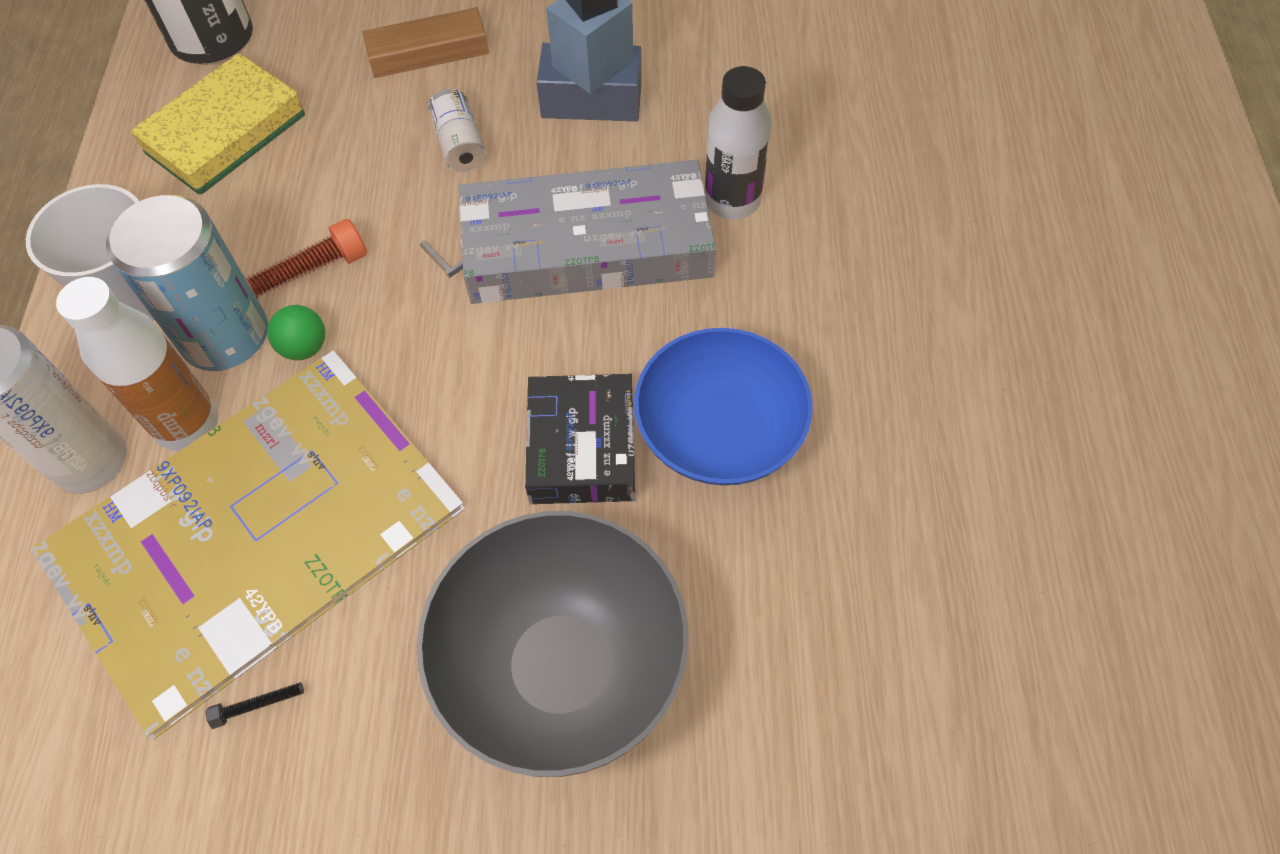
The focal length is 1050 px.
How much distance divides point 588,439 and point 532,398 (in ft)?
0.16

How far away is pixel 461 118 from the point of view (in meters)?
0.83

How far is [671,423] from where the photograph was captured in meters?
0.73

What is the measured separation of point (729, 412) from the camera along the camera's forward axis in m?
0.73

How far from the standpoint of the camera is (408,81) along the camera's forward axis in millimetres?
895

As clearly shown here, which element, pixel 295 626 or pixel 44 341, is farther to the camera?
pixel 44 341

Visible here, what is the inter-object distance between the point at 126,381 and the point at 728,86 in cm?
43.8

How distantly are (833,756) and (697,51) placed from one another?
1.958 ft

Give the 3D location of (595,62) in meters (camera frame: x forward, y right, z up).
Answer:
(0.807, -0.034, 0.281)

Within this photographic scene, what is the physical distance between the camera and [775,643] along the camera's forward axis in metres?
0.66

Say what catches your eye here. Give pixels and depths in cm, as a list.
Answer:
- bowl (552,643): 65.7 cm
- book (243,540): 68.6 cm

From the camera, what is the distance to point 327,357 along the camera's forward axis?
29.62 inches

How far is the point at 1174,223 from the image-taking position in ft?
2.67

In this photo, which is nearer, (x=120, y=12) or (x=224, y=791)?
(x=224, y=791)

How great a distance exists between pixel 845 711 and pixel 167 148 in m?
0.66

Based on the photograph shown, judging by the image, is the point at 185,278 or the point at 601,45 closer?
the point at 185,278

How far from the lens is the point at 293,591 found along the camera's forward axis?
26.35 inches

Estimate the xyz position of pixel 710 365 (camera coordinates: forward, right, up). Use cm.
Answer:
(74.4, 5.0, 4.4)
